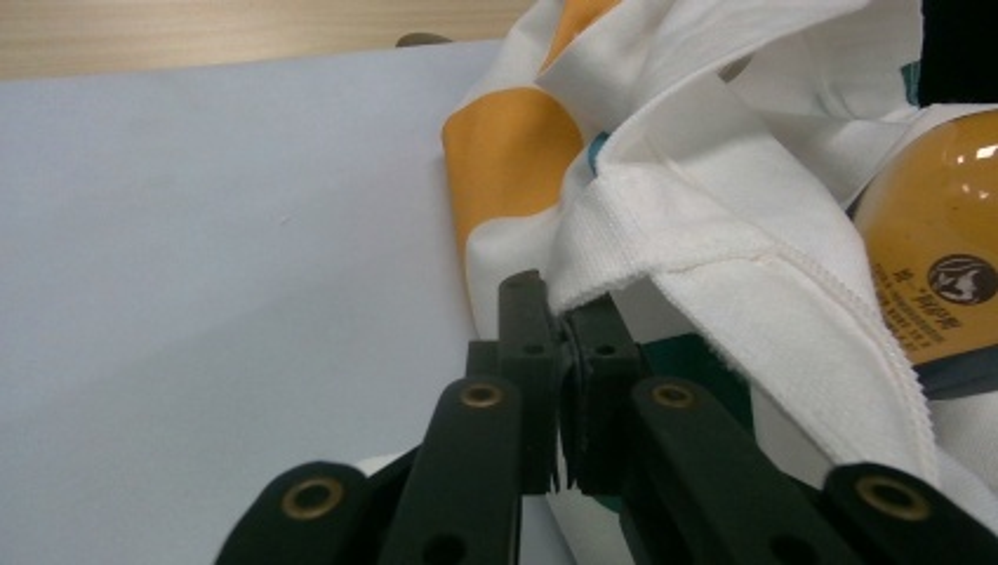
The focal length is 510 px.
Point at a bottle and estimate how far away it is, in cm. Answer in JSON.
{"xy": [940, 236], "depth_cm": 10.2}
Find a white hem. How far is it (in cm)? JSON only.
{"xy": [660, 253], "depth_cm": 8.9}
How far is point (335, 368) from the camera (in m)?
0.170
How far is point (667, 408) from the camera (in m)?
0.069
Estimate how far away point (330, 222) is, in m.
0.200
